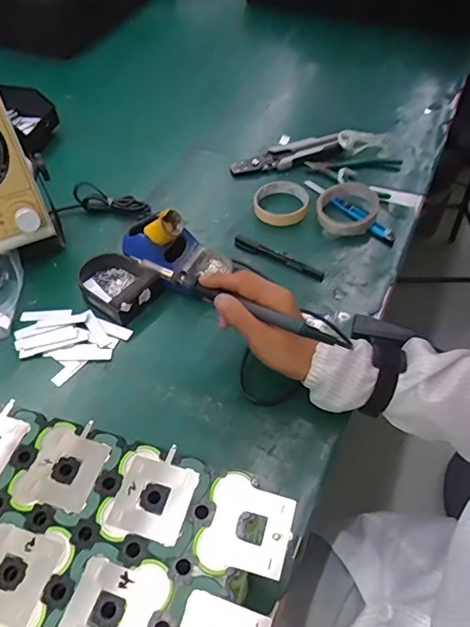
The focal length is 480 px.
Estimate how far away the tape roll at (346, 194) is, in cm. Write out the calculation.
Edge pixels: (316, 209), (379, 209)
Physical size ≈ 9.4 cm
Size in pixels = 379 − 316 = 63 px
Depth = focal length × physical size ÷ size in pixels = 480 × 9.4 ÷ 63 = 71.6 cm
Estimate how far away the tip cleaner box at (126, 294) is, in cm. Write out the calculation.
Edge pixels: (87, 261), (140, 314)
Physical size ≈ 9.8 cm
Size in pixels = √((140 − 87)² + (314 − 261)²) = 75 px
Depth = focal length × physical size ÷ size in pixels = 480 × 9.8 ÷ 75 = 62.7 cm
